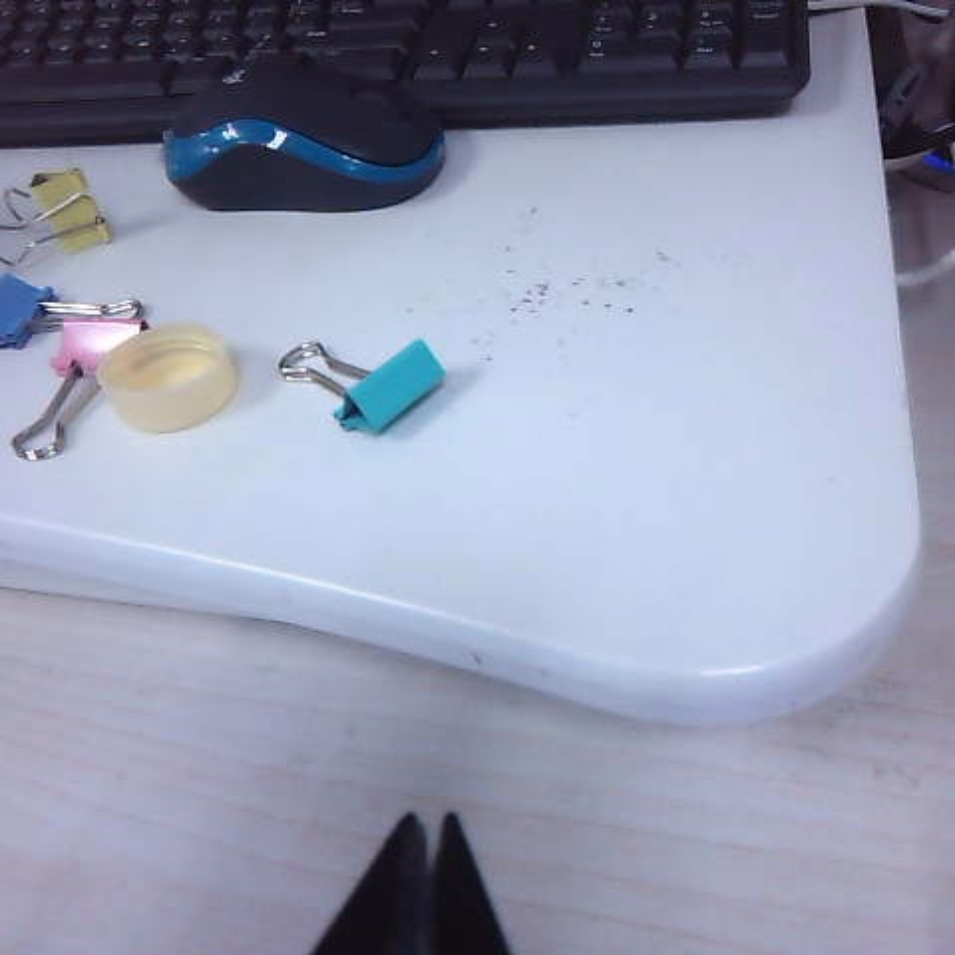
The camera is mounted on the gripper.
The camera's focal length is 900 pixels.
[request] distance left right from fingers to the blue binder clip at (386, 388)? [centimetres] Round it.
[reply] 3 cm to the left
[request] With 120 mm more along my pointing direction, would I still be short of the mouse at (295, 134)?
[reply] yes
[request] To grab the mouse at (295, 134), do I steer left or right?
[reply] left
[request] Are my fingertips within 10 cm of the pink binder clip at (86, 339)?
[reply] no
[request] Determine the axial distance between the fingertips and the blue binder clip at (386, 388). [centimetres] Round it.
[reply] 14 cm
